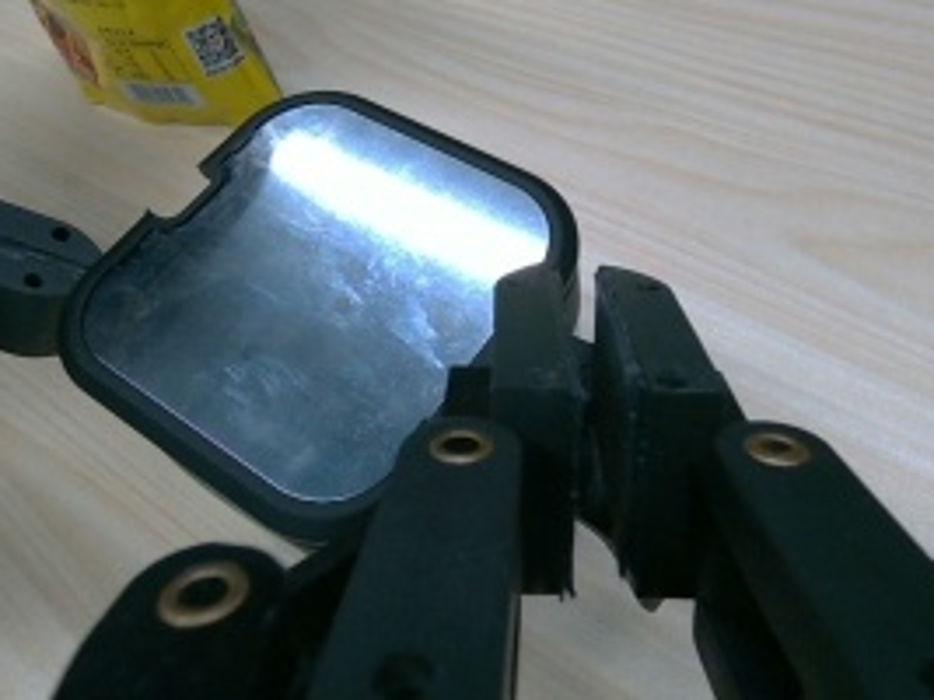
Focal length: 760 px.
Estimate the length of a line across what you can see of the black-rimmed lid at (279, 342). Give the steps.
Physical size ≈ 7.1 cm
Endpoints: (165, 450), (482, 154)
Size in the image = √((482 − 165)² + (450 − 154)²) = 434 px
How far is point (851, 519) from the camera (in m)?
0.061
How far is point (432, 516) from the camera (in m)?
0.061
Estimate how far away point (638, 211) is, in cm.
24.7
